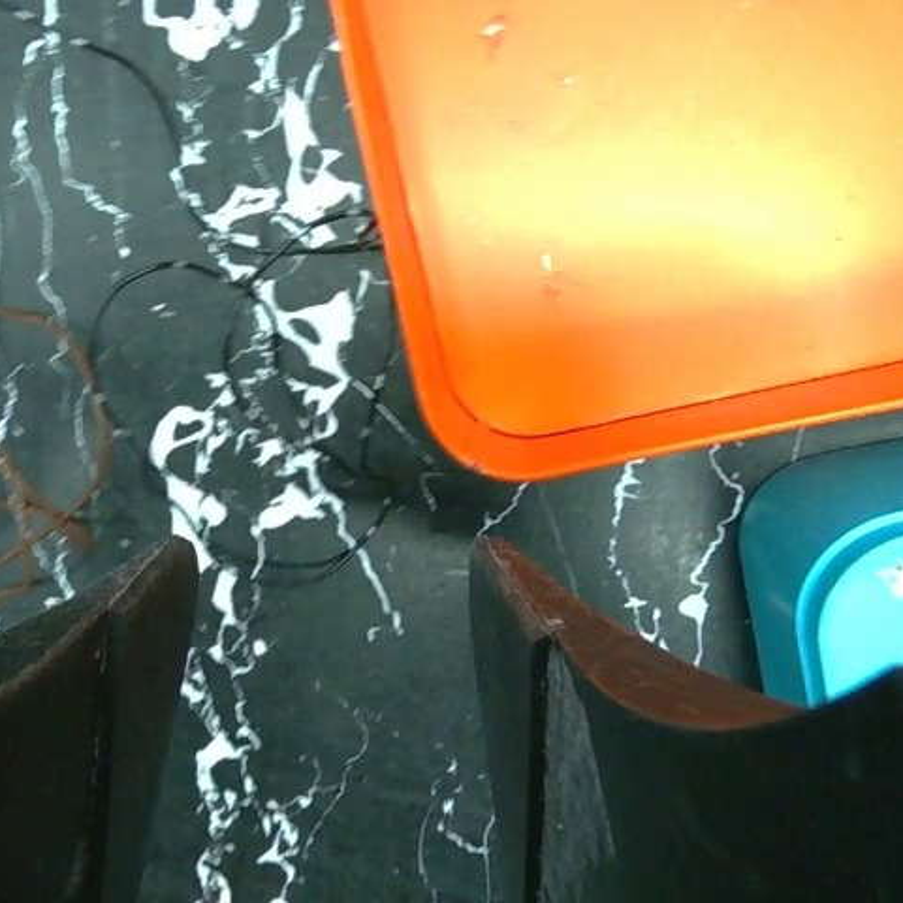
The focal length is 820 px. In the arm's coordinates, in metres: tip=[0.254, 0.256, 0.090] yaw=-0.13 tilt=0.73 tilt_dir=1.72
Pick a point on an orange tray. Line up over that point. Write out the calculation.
Orange tray: at (764, 215)
Where the gripper would land: (405, 475)
Gap right in the picture ≈ 0.085 m
Gap up in the picture ≈ 0.067 m
Picture right, in the arm's axes = (cos(yaw), sin(yaw)) = (cos(-0.13), sin(-0.13)) = (0.992, -0.130)
Picture up, in the arm's axes = (-sin(yaw), cos(yaw)) = (0.130, 0.992)
Move = gap right * picture right + gap up * picture up = 0.085 * (0.992, -0.130) + 0.067 * (0.130, 0.992) = (0.093, 0.055) m
New position = tip + move = (0.254, 0.256) + (0.093, 0.055) = (0.347, 0.311) m
Length of the move = sqrt(0.093^2 + 0.055^2) = 0.108 m
Lined up to begin with (within 0.02 m)? 0.108 >= 0.02, so no
